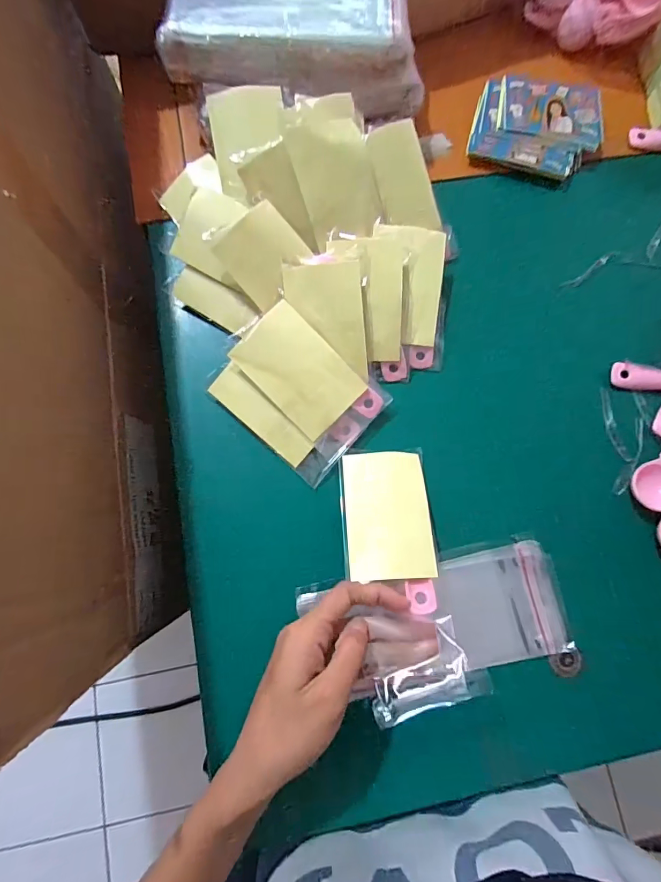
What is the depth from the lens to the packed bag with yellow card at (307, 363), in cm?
31.8
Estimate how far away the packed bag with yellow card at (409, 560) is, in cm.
28.2
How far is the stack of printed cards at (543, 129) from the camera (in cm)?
37.9
